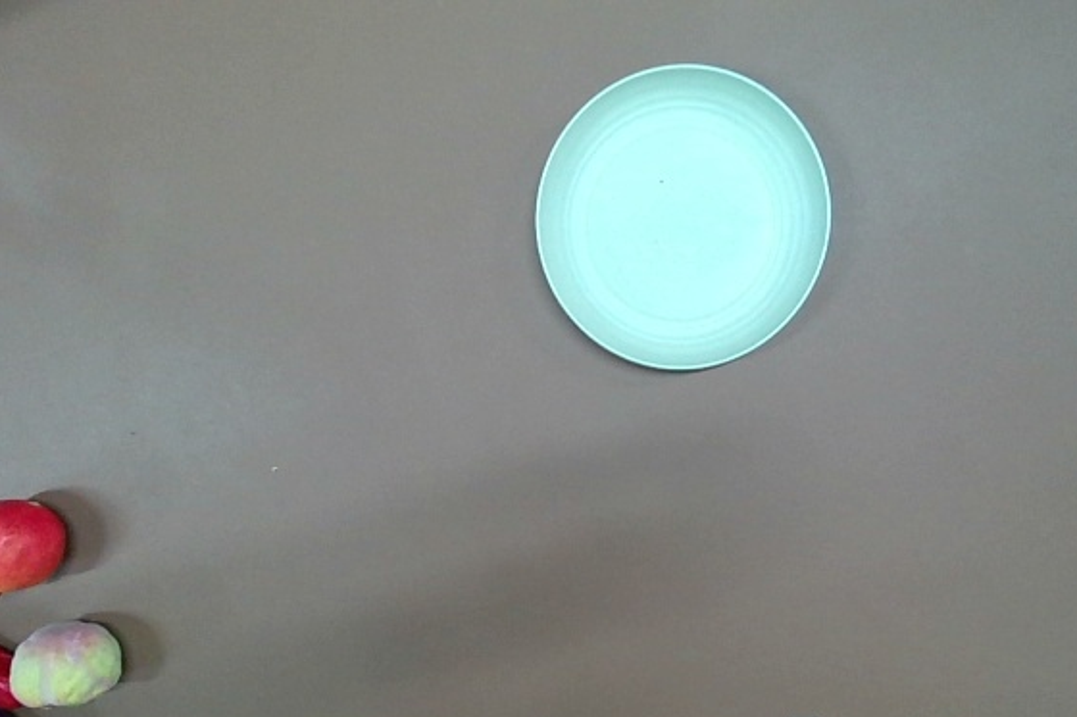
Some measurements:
Query: Which direction, right or left, gets the green plate at 683,218 over to the pomegranate? Format: JSON
Result: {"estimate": "left"}
Query: From this view, does the green plate at 683,218 appear narrower than 49 centimetres? Format: JSON
Result: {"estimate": true}
Query: To get the pomegranate to the green plate at 683,218, which way does it have to go in the frame: down or up? Format: JSON
Result: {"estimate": "up"}
